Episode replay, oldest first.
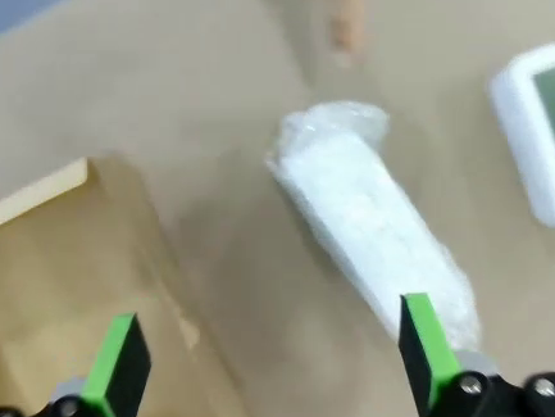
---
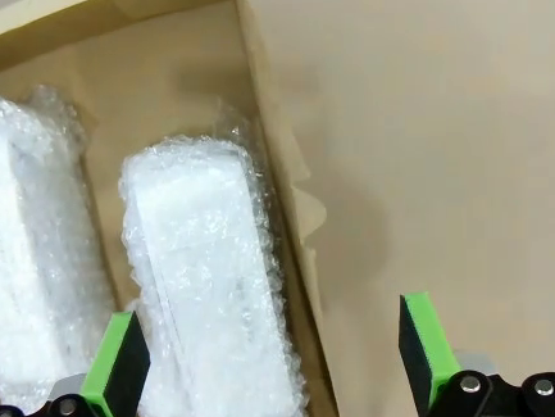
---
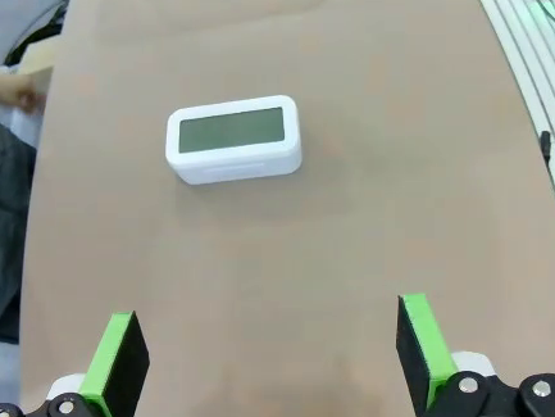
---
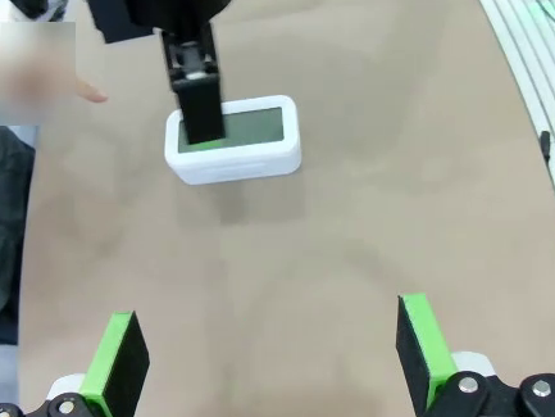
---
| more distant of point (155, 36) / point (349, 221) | point (155, 36) |
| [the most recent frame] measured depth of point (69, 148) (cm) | 53.6 |
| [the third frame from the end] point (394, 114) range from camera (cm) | 26.4 |
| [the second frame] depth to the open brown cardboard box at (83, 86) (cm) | 25.7 |
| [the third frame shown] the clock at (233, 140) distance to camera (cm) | 45.7 |
